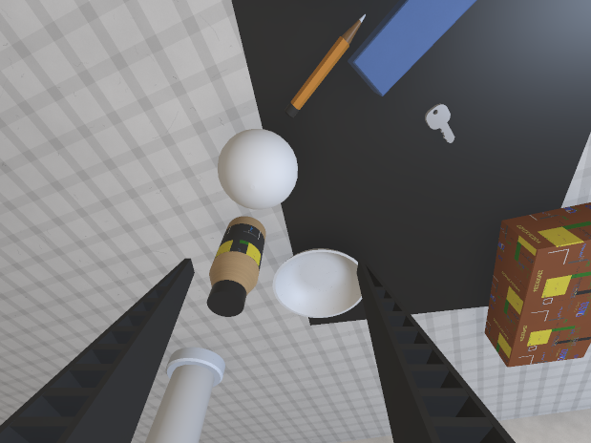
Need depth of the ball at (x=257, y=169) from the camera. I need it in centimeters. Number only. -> 19.7
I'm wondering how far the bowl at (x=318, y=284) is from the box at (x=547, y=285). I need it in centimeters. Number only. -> 23.6
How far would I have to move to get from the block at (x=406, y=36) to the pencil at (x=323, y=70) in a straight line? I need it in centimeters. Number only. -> 6.0
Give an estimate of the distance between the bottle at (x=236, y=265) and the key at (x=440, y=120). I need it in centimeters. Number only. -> 21.6
